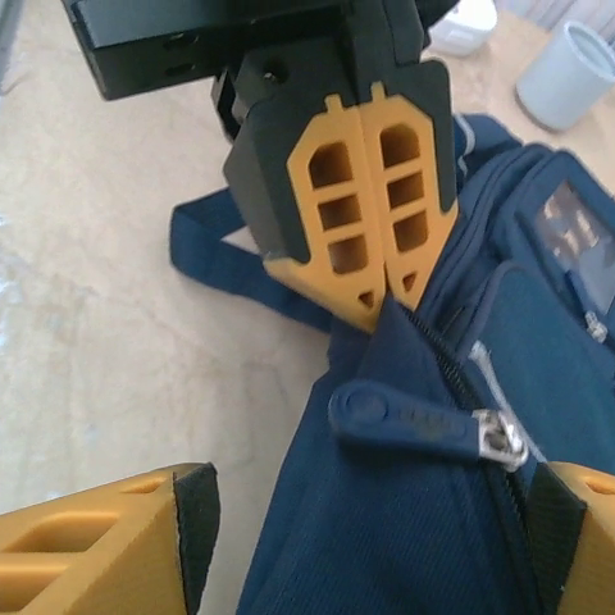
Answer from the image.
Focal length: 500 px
Suppose I rotate this shot 90° counterclockwise to make it portrait. Will the zipper @ <468, 400> sit higher or lower in the frame than the dark strap @ <217, 263>?
Higher

In a horizontally mirrored copy of this shot, the dark strap @ <217, 263> sits on which side of the zipper @ <468, 400>, left or right?
Right

When painting this scene from back to front, would the zipper @ <468, 400> be painted before the dark strap @ <217, 263>?
No

